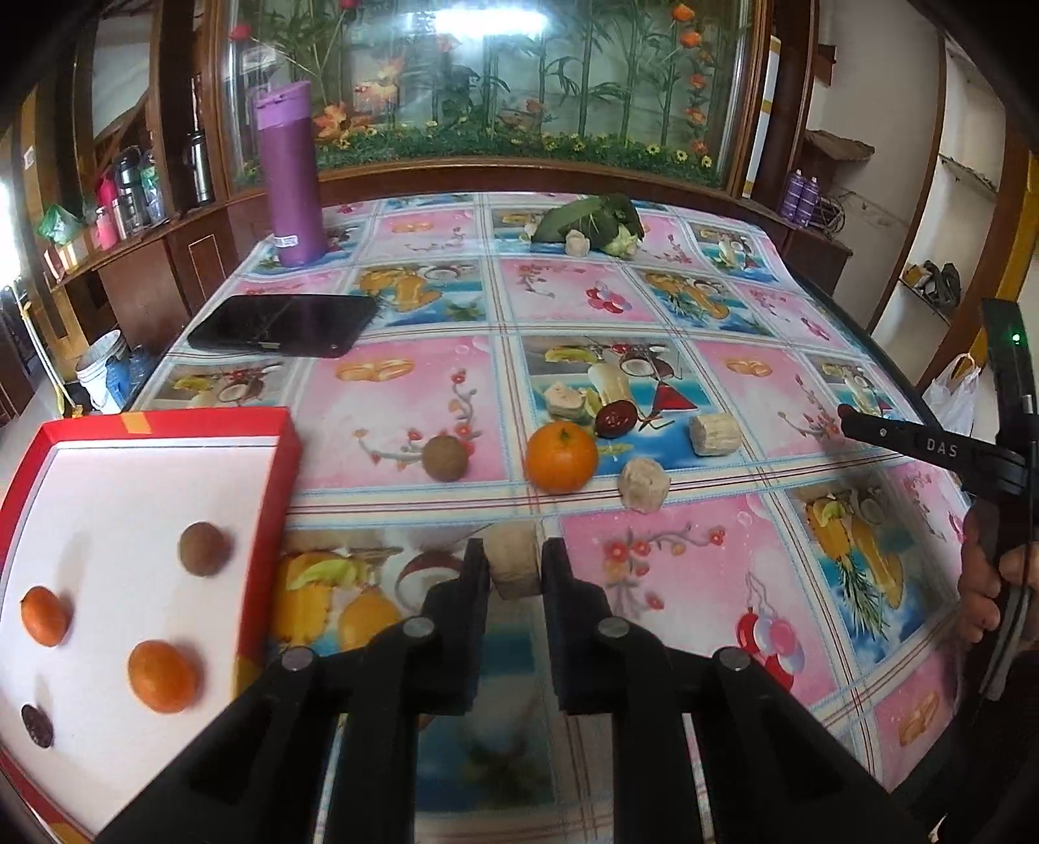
Does the round orange tangerine have a width smaller than 1.6 cm? Yes or no?
Answer:
no
Tell me the move, in the camera's own directions (left/right, up/down, forward/back), that brings the round orange tangerine at pixel <560, 456> to where the tall purple plastic flask at pixel <289, 174> is. (Unit: centimeters) Count right and up and forward as positive.
Answer:
(-25.9, 29.5, 12.2)
